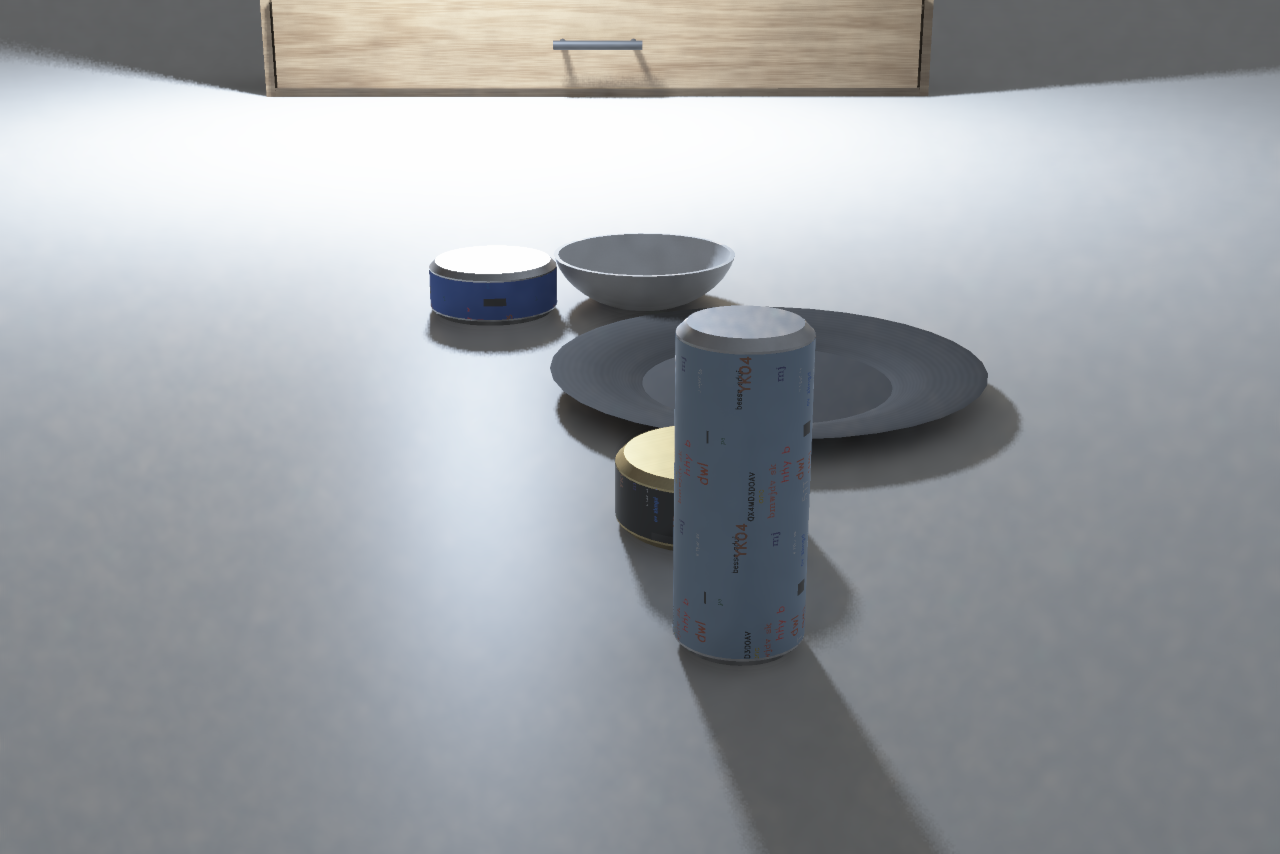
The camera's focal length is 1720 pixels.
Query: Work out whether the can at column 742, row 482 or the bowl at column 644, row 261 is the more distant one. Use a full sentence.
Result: Of the can at column 742, row 482 and the bowl at column 644, row 261, the more distant from the viewpoint is the bowl.
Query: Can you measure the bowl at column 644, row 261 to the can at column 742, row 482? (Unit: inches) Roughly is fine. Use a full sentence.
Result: Taking depth into account, the bowl at column 644, row 261 and the can at column 742, row 482 are 23 in apart.
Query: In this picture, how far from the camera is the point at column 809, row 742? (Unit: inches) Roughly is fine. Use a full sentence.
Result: Measured from the camera, the point at column 809, row 742 is 24 in away.
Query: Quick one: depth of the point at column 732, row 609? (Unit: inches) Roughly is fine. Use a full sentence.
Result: From the look of it, the point at column 732, row 609 is 26 in from the camera.
